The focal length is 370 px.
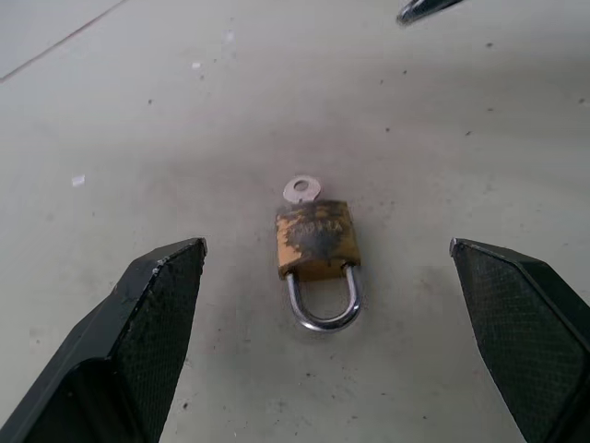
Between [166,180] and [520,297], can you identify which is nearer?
[520,297]

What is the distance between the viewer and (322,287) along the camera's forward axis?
10.9cm

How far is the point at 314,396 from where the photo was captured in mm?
90

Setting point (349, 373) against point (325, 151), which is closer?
point (349, 373)

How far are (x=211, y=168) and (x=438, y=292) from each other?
95mm

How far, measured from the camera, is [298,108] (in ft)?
0.551

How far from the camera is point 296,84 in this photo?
0.181 m

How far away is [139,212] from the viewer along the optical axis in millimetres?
132

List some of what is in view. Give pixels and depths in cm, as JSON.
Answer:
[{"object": "brass padlock", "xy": [316, 242], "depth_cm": 10.4}]

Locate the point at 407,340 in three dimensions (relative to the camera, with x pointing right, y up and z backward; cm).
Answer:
(3.0, -3.1, -9.6)

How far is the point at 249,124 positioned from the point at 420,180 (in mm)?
78

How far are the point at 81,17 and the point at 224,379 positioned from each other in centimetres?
27.9

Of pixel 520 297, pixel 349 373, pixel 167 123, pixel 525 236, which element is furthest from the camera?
pixel 167 123

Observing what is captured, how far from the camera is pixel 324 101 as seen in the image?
0.557 feet

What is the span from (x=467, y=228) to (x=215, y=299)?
84 millimetres

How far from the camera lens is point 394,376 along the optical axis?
0.298ft

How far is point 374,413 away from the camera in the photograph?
0.282ft

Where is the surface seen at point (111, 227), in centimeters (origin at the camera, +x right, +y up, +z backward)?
(-6.5, -0.2, -12.8)
